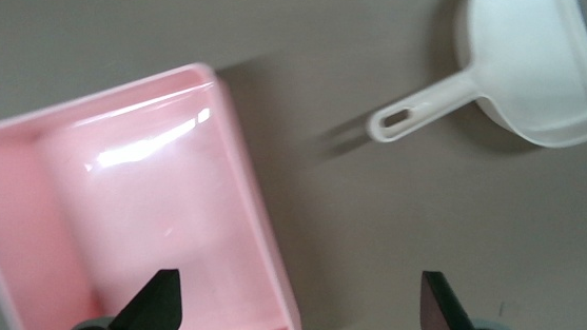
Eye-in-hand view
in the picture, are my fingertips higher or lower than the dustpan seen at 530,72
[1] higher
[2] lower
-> 2
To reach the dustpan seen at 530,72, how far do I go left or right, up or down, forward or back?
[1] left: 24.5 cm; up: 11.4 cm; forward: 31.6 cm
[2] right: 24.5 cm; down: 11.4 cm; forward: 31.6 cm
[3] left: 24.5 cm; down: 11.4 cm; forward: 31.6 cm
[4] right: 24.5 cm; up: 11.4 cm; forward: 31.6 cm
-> 4
